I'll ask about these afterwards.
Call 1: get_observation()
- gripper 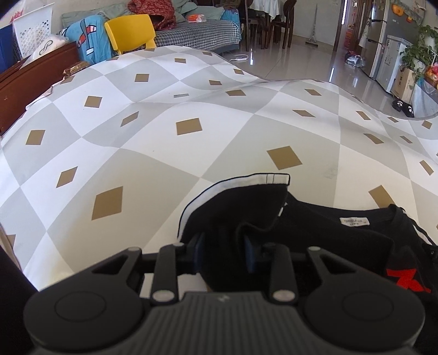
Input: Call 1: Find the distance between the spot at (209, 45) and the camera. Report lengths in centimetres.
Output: 133.9 cm
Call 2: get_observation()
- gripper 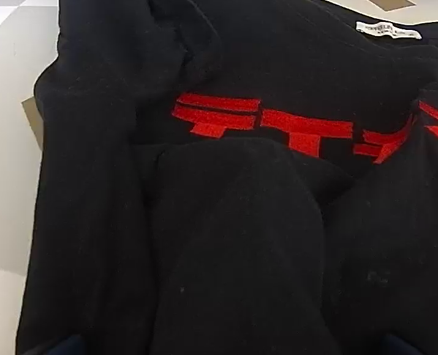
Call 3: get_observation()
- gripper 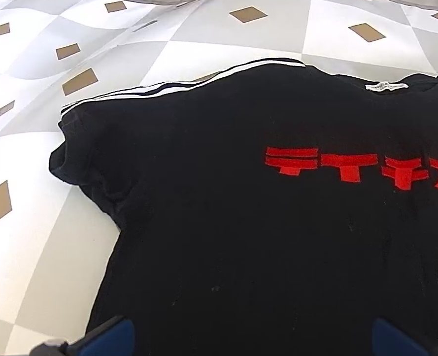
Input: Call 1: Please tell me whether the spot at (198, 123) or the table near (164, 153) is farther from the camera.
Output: The spot at (198, 123)
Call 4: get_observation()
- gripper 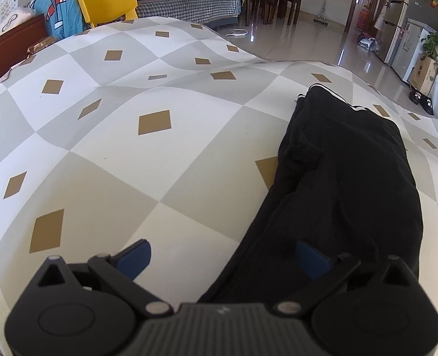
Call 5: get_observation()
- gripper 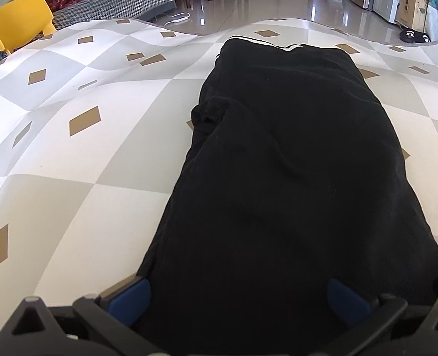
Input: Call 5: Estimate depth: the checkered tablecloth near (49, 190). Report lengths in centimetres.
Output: 23.7 cm
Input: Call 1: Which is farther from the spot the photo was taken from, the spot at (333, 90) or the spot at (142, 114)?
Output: The spot at (333, 90)
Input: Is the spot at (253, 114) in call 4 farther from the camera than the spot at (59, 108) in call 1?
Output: No
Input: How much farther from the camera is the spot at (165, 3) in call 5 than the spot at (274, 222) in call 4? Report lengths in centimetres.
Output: 156.5 cm
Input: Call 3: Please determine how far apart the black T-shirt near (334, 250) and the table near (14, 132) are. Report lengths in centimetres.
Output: 36.1 cm
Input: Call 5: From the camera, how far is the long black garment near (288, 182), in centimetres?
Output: 18.4 cm
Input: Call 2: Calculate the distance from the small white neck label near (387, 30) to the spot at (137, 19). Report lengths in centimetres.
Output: 16.4 cm
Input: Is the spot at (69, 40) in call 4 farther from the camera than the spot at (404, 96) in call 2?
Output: Yes
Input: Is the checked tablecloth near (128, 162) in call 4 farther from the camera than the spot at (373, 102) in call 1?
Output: No
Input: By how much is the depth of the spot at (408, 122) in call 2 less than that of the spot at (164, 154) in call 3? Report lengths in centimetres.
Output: 8.8 cm
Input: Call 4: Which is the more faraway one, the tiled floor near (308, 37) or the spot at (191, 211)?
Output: The tiled floor near (308, 37)
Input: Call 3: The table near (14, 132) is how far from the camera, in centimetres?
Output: 37.7 cm
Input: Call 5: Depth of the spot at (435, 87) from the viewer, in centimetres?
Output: 34.0 cm
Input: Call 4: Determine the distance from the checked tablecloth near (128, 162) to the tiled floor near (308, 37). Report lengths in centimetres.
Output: 261.7 cm
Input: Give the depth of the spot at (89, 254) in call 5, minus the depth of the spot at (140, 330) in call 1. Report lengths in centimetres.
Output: 14.0 cm
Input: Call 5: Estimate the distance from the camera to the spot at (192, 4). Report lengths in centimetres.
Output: 208.8 cm
